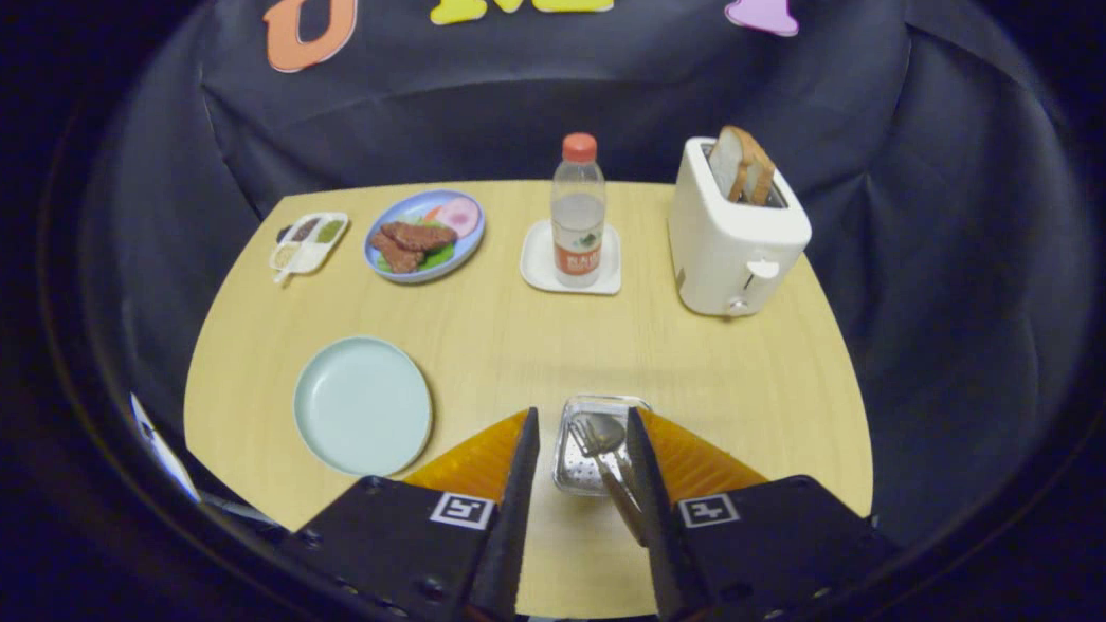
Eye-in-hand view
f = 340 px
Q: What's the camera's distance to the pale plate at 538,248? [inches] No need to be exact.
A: 20
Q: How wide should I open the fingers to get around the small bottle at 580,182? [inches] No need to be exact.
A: 2
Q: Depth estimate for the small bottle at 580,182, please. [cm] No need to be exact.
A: 32
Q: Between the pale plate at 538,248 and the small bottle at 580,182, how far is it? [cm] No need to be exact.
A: 21
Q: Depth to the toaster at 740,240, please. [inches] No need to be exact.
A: 12
